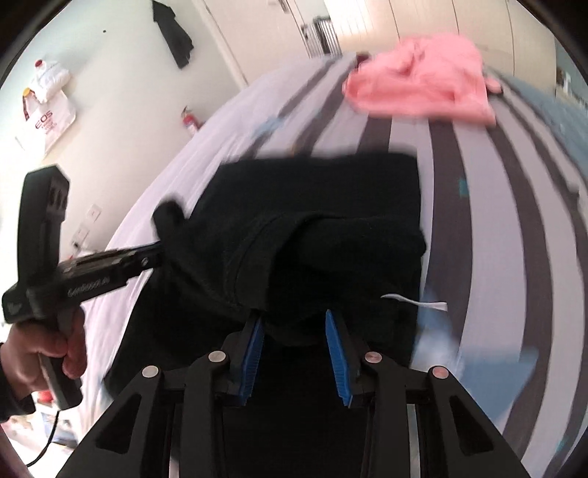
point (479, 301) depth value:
5.2 inches.
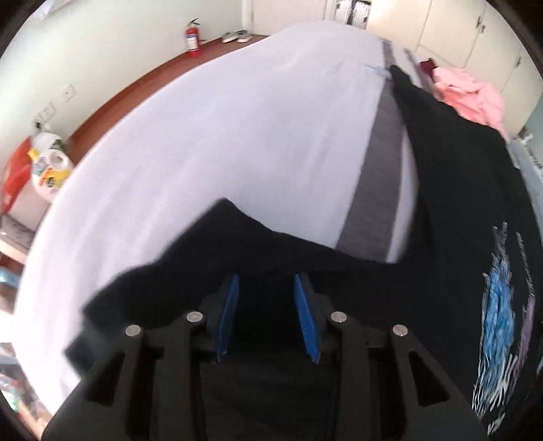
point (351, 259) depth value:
5.1 inches.
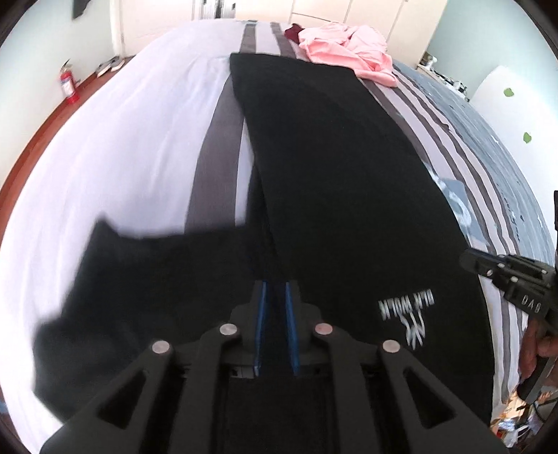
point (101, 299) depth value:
4.8 inches.
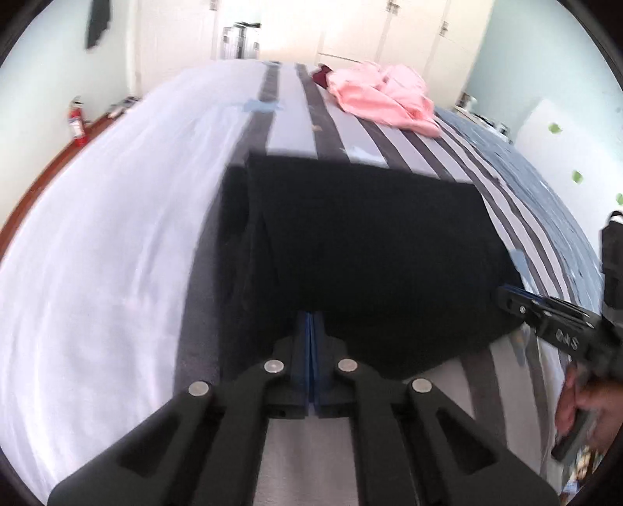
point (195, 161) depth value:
9.4 inches.
